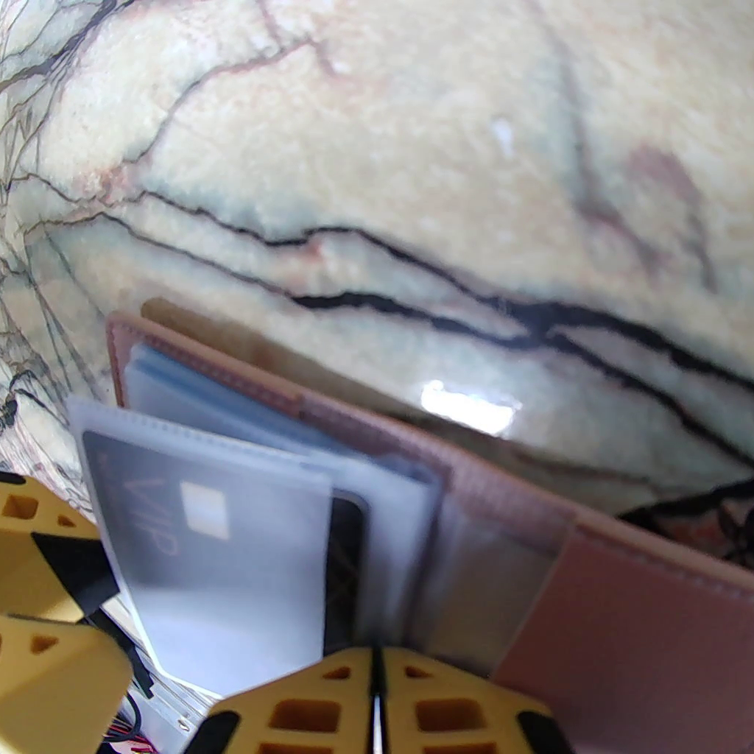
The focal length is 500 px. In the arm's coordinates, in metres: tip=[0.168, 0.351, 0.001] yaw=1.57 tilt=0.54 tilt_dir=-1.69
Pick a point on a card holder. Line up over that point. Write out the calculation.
Card holder: pixel (652, 645)
Going straight down, the gripper lands at: (395, 626)
Offset right in the image ≈ 0.044 m
Offset up in the image ≈ 0.026 m (as if seen from straight overhead; perspective puts the point's pixel below the landing spot)
Image right, in the arm's axes = (cos(yaw), sin(yaw)) = (cos(1.57), sin(1.57)) = (0.001, 1.000)
Image up, in the arm's axes = (-sin(yaw), cos(yaw)) = (-1.000, 0.001)
Move = offset right × image right + offset up × image up = 0.044 × (0.001, 1.000) + 0.026 × (-1.000, 0.001) = (-0.026, 0.044) m
Target = tip + move = (0.168, 0.351) + (-0.026, 0.044) = (0.142, 0.395) m
Distance to move = √((-0.026)² + 0.044²) = 0.051 m
Lined up already (within 0.02 m)? 0.051 ≥ 0.02, so no
